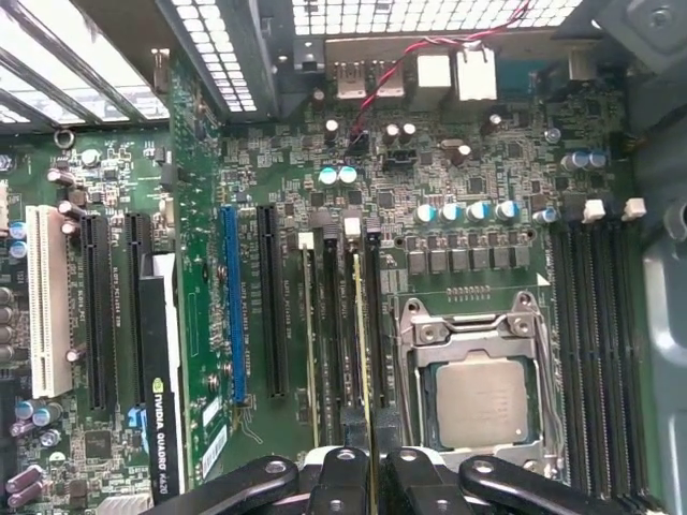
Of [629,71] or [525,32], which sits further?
[629,71]

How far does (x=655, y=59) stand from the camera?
164 millimetres

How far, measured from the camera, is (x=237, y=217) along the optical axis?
20.6cm

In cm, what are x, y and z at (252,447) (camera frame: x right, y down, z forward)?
(-4.3, 8.8, 20.3)

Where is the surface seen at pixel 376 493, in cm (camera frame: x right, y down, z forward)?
(1.0, 6.7, 12.4)

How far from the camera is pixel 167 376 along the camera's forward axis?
13.4cm

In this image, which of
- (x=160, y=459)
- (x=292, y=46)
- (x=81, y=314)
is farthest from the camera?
(x=81, y=314)

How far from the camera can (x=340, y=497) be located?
0.296 ft

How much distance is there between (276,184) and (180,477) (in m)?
0.13

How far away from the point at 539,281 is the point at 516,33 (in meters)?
0.11

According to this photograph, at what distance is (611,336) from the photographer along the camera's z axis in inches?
8.30

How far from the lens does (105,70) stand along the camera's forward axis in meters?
0.15

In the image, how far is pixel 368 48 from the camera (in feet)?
0.60

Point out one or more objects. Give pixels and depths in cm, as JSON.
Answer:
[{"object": "processor socket", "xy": [482, 402], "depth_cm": 20.1}]

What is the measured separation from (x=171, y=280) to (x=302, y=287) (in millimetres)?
79

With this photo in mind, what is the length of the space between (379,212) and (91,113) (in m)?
0.14

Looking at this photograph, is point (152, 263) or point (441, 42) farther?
point (441, 42)

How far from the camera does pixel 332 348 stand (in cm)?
20.4
